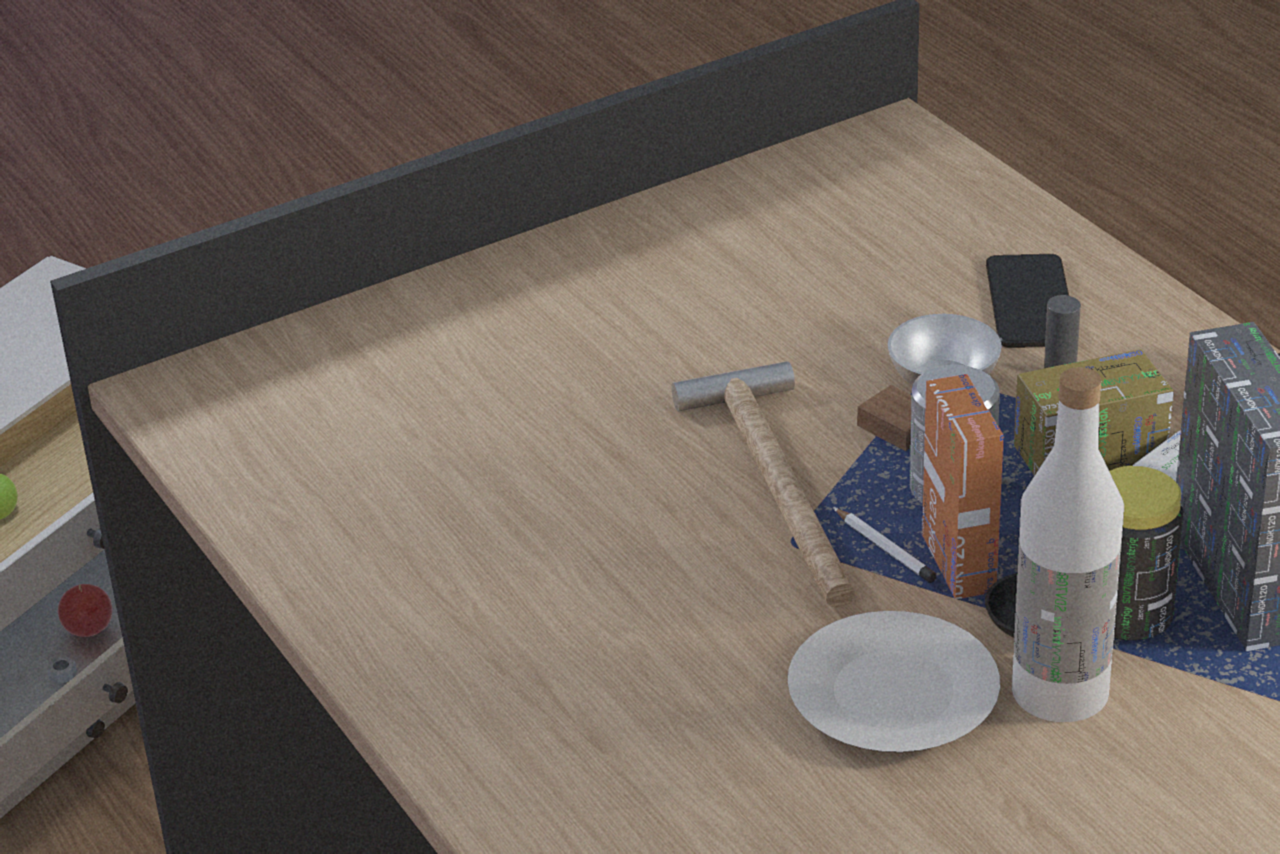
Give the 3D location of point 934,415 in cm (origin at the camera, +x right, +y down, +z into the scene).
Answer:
(24.0, -0.9, 220.5)

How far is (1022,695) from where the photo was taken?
212.1cm

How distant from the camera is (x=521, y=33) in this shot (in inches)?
201.15

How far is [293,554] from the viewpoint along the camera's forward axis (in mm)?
2325

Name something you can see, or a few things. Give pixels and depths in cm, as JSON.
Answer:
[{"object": "bottle", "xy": [1068, 566], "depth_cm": 202.1}, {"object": "plate", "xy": [893, 681], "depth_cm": 215.3}]

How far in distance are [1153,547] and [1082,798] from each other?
21.4 centimetres

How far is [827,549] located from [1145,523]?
28.2 centimetres

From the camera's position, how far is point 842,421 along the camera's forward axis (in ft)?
8.030

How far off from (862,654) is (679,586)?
0.177m

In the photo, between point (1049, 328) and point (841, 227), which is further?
point (841, 227)

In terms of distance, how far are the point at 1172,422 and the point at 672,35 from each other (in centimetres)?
278.2

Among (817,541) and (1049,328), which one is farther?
(1049,328)

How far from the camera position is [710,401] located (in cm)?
246.4

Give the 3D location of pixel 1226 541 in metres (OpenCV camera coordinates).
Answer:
(0.472, 0.092, 2.174)

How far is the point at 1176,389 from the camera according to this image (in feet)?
8.089

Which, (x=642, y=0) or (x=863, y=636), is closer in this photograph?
(x=863, y=636)

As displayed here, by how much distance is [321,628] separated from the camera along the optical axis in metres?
2.243

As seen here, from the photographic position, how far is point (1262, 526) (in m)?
2.095
